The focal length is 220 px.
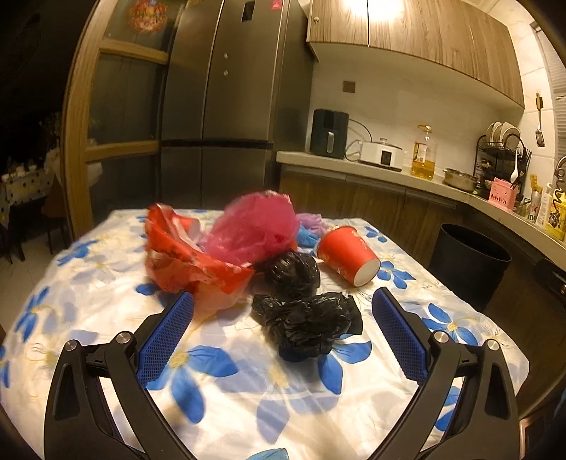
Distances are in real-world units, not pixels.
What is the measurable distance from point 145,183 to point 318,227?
123.1 cm

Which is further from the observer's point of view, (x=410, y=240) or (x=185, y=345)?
(x=410, y=240)

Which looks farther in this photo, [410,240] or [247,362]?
[410,240]

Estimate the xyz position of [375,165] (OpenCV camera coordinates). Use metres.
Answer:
(0.527, -0.369, 1.109)

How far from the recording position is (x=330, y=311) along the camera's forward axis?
0.484ft

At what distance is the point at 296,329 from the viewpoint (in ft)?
0.54

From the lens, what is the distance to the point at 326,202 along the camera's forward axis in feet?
3.38

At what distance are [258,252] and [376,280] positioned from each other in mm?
200

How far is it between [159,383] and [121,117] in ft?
4.37

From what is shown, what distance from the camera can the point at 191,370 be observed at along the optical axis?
0.496 feet

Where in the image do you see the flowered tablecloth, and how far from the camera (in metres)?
(247, 381), 0.154 metres

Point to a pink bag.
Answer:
(255,226)

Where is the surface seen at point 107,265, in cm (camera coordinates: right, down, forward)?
(-26.6, 5.2, 25.4)

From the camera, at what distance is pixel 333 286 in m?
0.30

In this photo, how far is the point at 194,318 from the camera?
209mm

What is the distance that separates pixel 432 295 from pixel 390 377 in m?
0.19

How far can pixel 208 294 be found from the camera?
8.19 inches

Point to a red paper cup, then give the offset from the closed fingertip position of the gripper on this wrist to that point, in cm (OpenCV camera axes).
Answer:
[348, 255], offset (9.6, -0.1, 16.8)

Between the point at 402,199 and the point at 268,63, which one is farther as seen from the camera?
the point at 402,199

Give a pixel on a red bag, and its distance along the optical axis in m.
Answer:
(187, 255), 0.190 m

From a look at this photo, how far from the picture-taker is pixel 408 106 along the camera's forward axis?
45.31 inches
